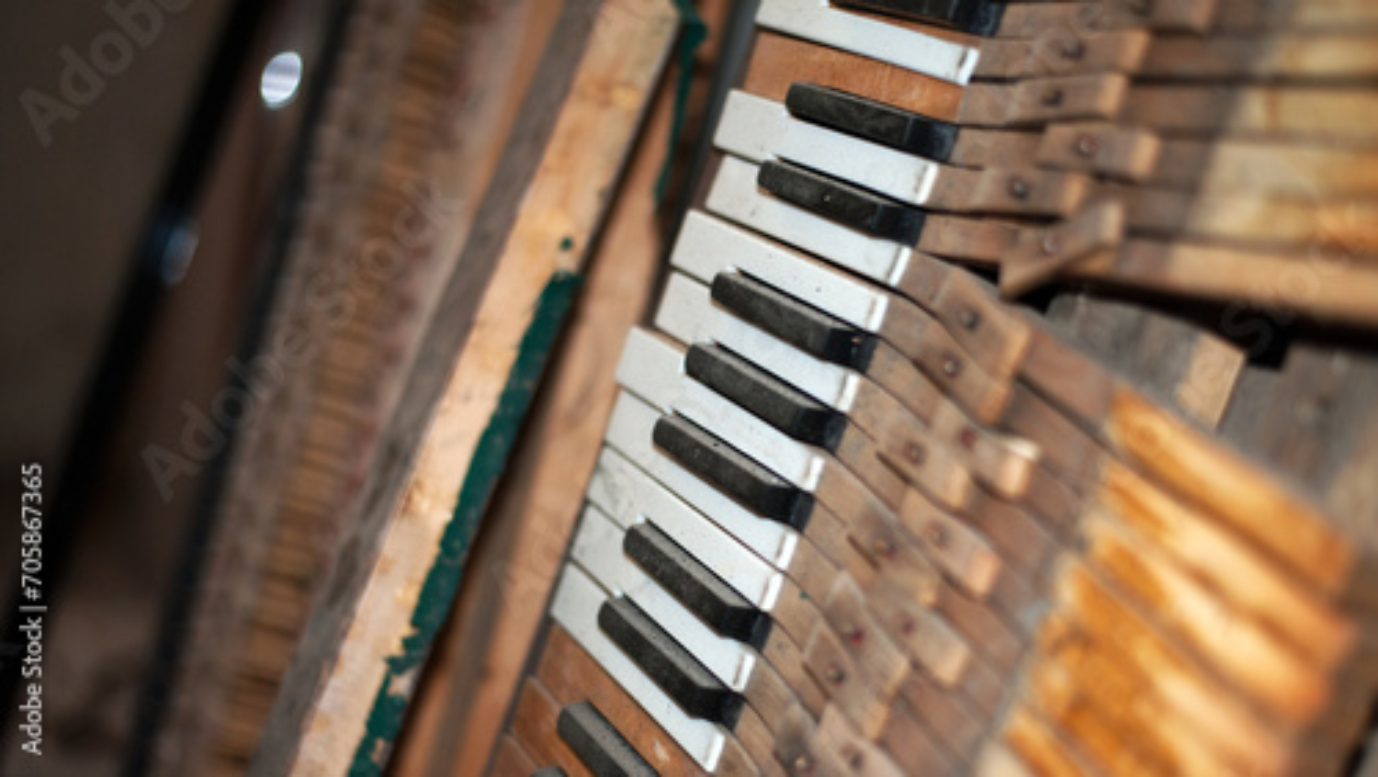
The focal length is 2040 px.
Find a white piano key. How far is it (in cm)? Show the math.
Pixel: (819, 150)
Endpoints: (723, 117), (932, 185)
Size in the image = sqrt((932 - 723)**2 + (185 - 117)**2) = 220 px
Physical size ~ 13.0 cm
Distance from the camera = focal length * physical size / size in the image = 2040 * 13.0 / 220 = 120.5 cm
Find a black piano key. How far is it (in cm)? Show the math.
Pixel: (872, 119)
Endpoints: (786, 95), (954, 147)
Size in the image = sqrt((954 - 786)**2 + (147 - 95)**2) = 176 px
Physical size ~ 10.0 cm
Distance from the camera = focal length * physical size / size in the image = 2040 * 10.0 / 176 = 115.9 cm
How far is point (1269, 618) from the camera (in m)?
0.918
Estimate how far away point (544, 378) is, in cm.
144.0
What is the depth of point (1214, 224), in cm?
98.3
